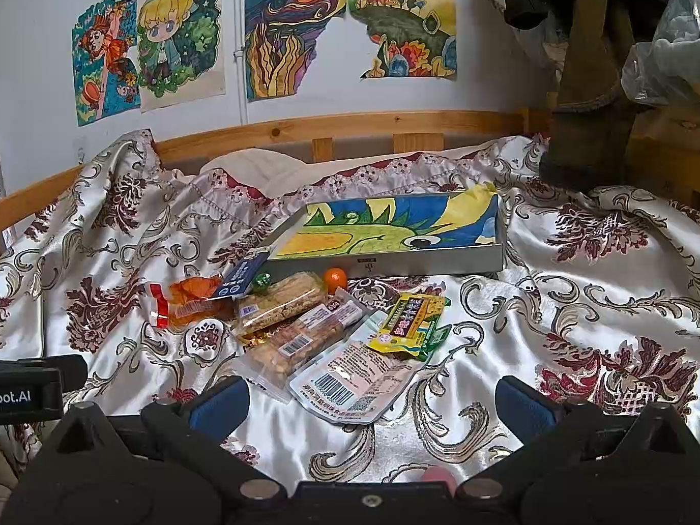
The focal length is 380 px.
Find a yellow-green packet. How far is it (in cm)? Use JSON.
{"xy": [411, 326], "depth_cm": 37.3}
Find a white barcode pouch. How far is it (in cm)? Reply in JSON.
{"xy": [353, 380], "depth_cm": 33.0}
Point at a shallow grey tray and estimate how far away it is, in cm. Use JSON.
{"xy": [419, 263], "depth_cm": 45.8}
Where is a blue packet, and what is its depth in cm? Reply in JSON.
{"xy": [243, 273], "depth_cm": 44.0}
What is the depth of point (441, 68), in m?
0.818
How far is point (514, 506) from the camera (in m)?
0.051
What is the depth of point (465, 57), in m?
0.802
